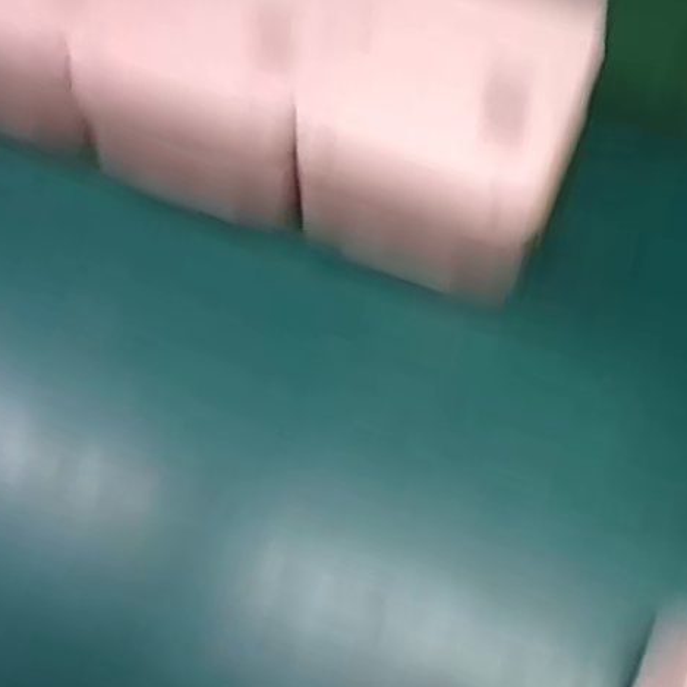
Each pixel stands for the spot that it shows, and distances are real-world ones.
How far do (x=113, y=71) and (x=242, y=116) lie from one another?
0.052m

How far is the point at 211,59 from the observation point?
34.5 centimetres

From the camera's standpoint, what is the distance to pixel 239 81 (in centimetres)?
34.2

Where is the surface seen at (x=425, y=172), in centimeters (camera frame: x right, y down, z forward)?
(3.1, -6.5, 32.6)

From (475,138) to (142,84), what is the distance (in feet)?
0.428

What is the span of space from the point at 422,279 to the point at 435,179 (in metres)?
0.054

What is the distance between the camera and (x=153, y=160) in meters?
0.371

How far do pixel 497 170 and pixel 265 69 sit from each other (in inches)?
3.95

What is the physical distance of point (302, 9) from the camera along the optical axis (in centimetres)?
36.0

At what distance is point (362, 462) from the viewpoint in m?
0.591

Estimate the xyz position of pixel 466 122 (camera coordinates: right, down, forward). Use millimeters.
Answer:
(47, -85, 331)

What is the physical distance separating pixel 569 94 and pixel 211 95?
0.141 m

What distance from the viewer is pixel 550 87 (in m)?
0.337

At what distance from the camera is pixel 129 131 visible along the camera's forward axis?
36.0 centimetres

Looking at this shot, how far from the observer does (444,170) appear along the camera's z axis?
0.324 meters

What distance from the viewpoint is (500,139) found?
32.8 centimetres

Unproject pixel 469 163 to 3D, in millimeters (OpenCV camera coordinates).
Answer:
(48, -68, 324)

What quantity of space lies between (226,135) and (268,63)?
3.3 cm
